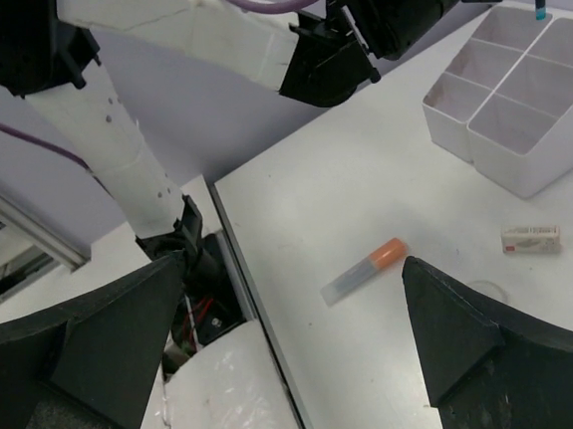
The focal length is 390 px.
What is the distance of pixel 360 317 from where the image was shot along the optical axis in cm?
44.5

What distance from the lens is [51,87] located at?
331 millimetres

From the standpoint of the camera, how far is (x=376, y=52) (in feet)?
1.089

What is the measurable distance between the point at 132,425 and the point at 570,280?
412mm

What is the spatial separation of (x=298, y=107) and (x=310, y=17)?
18.16 inches

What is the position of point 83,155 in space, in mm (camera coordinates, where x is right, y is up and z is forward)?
(-200, 58, 394)

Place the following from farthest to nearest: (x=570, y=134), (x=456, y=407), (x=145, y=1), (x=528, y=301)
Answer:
(x=570, y=134) > (x=528, y=301) > (x=145, y=1) > (x=456, y=407)

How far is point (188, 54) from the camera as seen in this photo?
324 millimetres

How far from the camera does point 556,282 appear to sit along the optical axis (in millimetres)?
372

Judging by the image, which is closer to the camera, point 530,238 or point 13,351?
point 13,351

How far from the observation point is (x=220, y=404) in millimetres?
445

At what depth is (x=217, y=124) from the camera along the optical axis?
76.2 centimetres

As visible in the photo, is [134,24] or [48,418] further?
[134,24]

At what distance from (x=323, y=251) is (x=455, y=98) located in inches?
11.11

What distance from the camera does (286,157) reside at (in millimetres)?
730

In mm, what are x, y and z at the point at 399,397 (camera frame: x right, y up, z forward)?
(109, -177, 369)

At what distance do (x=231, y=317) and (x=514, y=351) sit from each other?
0.481 m

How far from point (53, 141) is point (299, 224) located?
45.0 centimetres

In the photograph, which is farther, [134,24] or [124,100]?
[124,100]

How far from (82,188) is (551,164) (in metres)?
0.755

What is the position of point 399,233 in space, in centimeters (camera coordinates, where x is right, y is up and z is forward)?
(14.6, -2.5, 49.9)

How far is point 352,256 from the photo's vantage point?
1.669ft

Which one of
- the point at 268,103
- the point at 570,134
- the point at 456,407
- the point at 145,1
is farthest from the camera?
the point at 268,103
